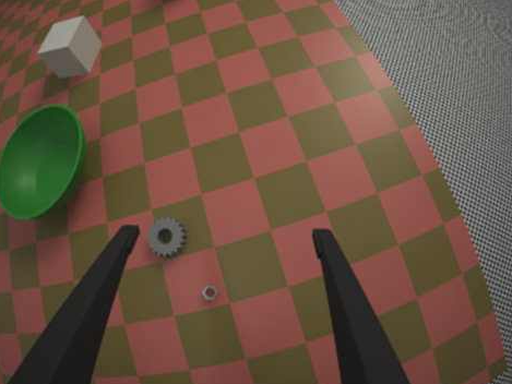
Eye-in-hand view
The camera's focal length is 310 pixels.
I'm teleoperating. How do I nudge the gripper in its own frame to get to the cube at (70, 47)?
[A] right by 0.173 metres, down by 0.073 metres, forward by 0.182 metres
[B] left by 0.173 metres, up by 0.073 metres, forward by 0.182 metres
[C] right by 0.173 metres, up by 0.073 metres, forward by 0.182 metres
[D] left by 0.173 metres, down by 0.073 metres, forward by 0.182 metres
B
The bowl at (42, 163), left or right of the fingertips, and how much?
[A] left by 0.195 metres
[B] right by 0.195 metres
A
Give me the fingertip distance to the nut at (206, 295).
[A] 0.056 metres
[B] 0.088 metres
B
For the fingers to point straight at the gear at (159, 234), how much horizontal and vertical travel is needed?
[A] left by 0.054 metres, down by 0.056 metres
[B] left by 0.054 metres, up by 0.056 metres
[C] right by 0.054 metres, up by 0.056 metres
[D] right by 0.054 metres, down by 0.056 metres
A
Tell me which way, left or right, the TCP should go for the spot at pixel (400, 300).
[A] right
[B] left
A
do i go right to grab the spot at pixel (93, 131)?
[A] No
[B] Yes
A
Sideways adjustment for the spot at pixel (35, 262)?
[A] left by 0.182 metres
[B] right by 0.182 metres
A
